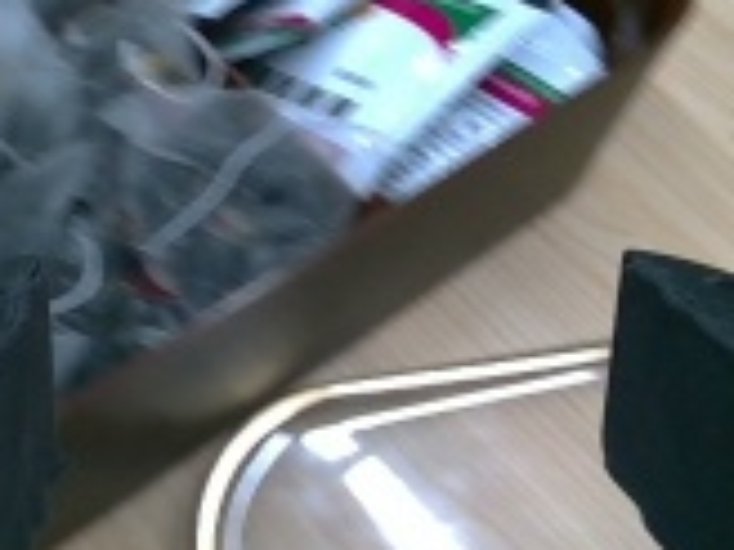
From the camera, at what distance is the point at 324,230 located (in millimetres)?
198

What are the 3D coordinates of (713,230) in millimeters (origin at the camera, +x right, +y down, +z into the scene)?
(99, -13, 294)

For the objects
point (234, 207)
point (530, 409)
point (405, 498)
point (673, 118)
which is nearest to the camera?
point (234, 207)

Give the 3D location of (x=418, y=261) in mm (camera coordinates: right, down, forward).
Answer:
(11, -3, 230)

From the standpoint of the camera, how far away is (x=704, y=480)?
8.9 centimetres

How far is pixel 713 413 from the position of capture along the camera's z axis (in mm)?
87

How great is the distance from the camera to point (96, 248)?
18.7 centimetres

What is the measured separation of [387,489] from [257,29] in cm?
11.3

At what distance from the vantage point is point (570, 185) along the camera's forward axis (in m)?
0.283

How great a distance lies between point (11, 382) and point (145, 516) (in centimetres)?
13.5

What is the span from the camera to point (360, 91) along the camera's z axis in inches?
9.15

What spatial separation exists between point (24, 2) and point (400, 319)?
0.119 m

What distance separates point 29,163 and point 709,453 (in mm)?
143

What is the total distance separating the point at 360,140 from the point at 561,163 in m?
0.061

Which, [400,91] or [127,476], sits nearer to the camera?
[127,476]

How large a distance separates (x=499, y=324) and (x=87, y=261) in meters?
0.116

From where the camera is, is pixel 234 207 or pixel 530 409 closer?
pixel 234 207

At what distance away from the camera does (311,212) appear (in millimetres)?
197

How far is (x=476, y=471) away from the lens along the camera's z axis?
23.4cm

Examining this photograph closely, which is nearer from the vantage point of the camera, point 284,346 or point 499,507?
point 284,346

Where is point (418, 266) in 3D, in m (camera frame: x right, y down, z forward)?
(0.011, -0.002, 0.232)

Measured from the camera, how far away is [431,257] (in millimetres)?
236

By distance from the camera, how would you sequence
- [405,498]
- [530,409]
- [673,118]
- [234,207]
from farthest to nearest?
[673,118], [530,409], [405,498], [234,207]
